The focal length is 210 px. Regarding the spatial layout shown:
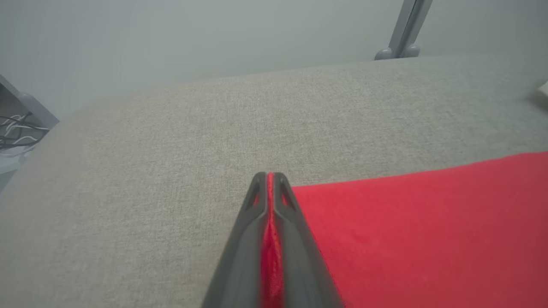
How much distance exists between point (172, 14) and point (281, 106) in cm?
35.7

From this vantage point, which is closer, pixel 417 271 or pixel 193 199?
pixel 417 271

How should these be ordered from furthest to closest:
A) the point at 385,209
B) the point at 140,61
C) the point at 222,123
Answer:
the point at 140,61 → the point at 222,123 → the point at 385,209

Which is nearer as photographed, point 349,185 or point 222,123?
point 349,185

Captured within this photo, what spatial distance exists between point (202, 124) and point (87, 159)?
10.4cm

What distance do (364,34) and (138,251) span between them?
0.550 m

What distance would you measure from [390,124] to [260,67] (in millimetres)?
396

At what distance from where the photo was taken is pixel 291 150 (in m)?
0.161

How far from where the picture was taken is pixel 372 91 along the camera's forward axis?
20.4 centimetres

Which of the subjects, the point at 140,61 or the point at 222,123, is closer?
the point at 222,123

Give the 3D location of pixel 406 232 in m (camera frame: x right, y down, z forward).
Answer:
(0.071, 0.045, 0.110)

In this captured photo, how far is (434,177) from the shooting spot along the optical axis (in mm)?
133

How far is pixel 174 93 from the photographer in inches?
9.60

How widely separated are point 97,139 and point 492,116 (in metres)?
0.355

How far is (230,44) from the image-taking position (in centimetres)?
45.4

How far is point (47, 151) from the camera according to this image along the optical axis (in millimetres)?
196

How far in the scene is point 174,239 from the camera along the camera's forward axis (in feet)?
0.409

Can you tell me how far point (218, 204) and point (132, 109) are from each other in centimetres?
16.6

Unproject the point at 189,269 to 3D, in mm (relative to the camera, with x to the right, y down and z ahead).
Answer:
(-46, 67, 113)

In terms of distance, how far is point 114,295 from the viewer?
108 millimetres

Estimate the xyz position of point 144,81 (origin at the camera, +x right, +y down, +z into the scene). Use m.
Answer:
(-0.314, -0.163, 0.503)

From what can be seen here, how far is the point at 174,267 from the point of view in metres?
0.115

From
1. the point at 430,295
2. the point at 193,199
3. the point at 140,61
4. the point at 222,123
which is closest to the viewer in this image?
the point at 430,295
